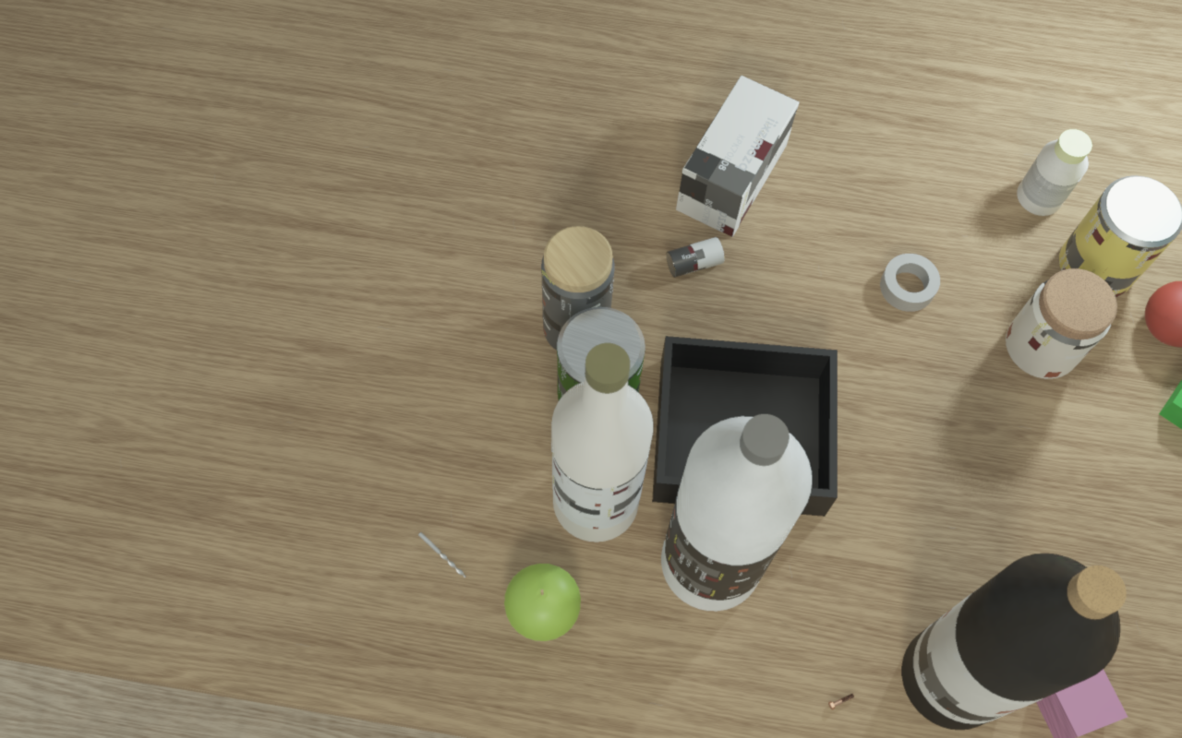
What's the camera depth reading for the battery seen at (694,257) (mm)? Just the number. 1167
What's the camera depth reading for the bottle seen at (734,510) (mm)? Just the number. 833
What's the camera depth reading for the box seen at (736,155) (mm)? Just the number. 1154
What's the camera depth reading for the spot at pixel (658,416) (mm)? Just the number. 1099
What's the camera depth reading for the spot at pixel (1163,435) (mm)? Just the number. 1132
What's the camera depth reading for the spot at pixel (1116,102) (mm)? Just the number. 1280
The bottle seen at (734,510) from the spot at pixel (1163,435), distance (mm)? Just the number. 523
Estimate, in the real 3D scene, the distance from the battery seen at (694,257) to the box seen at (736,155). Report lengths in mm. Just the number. 103
